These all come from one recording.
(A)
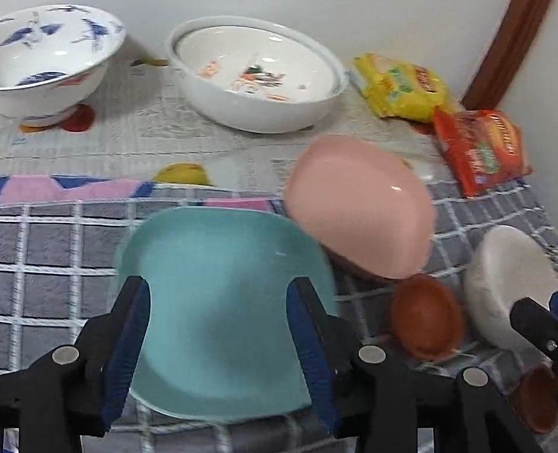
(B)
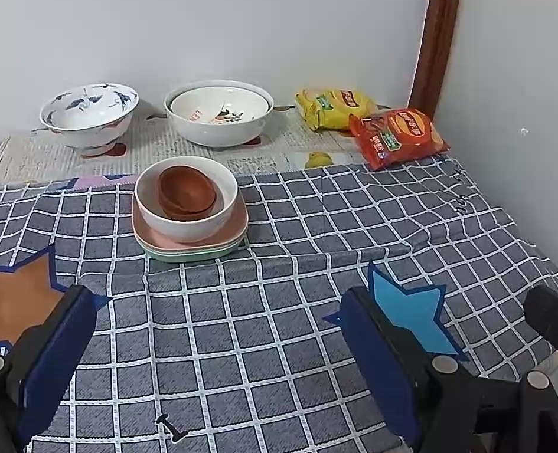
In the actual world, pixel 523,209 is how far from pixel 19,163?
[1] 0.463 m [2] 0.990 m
[2] 0.990 m

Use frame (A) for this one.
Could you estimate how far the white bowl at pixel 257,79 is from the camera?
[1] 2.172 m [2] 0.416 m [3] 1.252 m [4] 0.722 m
[2] 0.416 m

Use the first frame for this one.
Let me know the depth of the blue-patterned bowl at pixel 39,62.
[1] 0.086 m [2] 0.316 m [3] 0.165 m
[2] 0.316 m

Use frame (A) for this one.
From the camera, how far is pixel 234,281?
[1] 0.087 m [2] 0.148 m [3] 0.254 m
[3] 0.254 m

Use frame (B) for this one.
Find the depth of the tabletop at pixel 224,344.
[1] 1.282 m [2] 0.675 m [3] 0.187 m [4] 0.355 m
[4] 0.355 m

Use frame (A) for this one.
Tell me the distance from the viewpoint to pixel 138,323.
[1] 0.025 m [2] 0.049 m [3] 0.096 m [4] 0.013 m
[3] 0.096 m

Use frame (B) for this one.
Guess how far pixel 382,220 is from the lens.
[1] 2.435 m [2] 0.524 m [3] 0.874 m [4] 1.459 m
[2] 0.524 m

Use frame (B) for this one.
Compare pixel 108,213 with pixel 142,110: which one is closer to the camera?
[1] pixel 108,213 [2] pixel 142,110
[1] pixel 108,213

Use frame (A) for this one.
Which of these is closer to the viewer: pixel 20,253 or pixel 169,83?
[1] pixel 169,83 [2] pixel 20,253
[2] pixel 20,253

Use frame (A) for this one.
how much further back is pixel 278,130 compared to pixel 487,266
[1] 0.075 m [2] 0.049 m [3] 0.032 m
[1] 0.075 m

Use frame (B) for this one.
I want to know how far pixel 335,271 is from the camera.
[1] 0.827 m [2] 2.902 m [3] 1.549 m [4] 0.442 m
[4] 0.442 m

